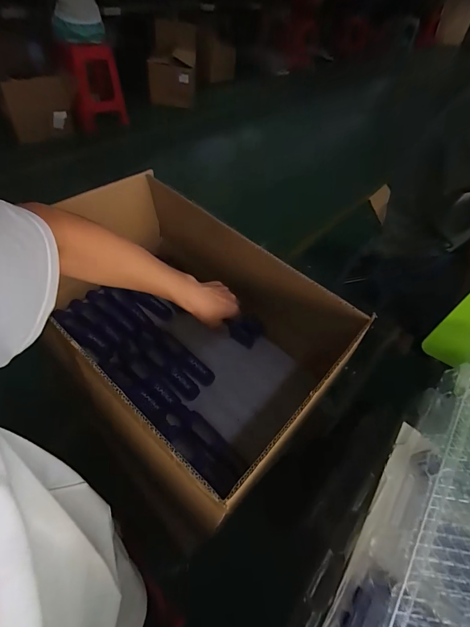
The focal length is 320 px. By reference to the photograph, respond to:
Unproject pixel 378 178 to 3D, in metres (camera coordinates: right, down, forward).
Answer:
(0.708, -0.668, 1.579)

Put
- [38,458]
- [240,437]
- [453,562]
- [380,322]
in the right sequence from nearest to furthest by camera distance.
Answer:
1. [453,562]
2. [38,458]
3. [240,437]
4. [380,322]

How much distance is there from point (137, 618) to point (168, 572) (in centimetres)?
51.1

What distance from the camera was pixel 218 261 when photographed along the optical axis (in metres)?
0.699

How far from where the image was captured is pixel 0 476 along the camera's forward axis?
0.233 m

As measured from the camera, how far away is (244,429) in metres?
0.600

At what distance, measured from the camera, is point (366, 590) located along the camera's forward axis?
0.986ft

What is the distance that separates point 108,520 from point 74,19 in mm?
2591

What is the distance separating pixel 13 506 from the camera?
0.246 meters

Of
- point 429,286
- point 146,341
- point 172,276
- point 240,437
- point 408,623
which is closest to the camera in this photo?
point 408,623

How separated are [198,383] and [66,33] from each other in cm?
237.5

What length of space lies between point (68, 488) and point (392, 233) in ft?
3.619

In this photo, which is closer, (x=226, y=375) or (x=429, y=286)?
(x=226, y=375)

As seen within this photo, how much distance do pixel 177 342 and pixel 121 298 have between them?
17.5cm

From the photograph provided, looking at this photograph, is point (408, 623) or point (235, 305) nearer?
point (408, 623)

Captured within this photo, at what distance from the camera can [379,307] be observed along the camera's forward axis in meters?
1.177

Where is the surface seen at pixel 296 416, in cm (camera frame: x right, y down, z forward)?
(7.2, 12.2, 37.6)

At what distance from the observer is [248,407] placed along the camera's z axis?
2.050 feet

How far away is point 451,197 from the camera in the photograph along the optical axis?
84.9 cm

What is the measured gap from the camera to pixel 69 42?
75.95 inches

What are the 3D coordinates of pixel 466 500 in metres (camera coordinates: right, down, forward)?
(0.224, 0.181, 0.309)

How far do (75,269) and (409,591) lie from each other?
0.492 m

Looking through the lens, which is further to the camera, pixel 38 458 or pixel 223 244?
pixel 223 244
